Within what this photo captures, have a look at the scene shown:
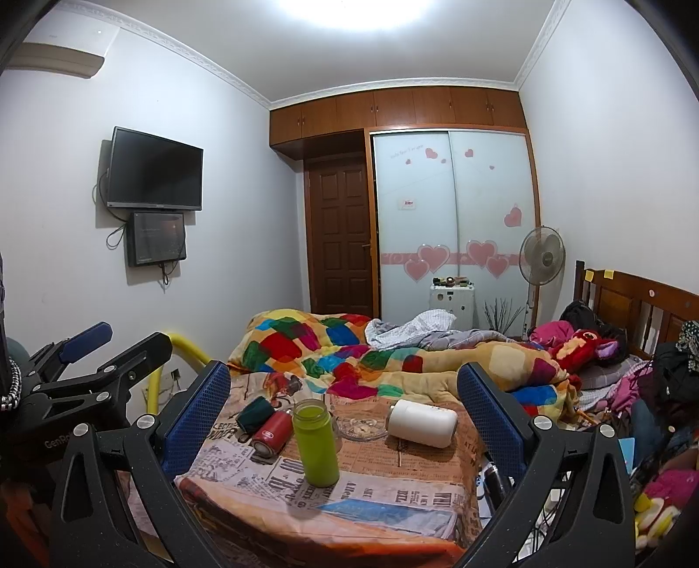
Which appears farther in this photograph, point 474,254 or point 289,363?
point 474,254

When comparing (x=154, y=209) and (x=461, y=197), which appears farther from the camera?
(x=461, y=197)

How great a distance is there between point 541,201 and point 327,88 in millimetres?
2236

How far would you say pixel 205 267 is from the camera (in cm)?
172.5

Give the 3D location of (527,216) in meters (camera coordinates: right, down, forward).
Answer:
(1.633, -0.631, 1.887)

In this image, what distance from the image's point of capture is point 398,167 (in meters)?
2.185

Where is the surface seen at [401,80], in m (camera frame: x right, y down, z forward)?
(0.564, -1.933, 1.904)

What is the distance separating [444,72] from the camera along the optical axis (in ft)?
5.534

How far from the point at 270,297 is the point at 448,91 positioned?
263.4cm

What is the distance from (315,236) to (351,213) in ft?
1.692

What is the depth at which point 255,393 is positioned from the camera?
0.875 m

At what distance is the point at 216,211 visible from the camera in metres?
1.799

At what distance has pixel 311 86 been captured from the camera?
80.17 inches

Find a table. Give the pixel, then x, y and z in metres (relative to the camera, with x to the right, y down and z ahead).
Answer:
(437, 490), at (0.171, 0.354, 0.357)

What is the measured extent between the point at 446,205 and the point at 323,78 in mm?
1613

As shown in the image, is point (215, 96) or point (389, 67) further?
point (389, 67)

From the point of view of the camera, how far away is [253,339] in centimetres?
112.4

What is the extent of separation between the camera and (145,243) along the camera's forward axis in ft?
3.754
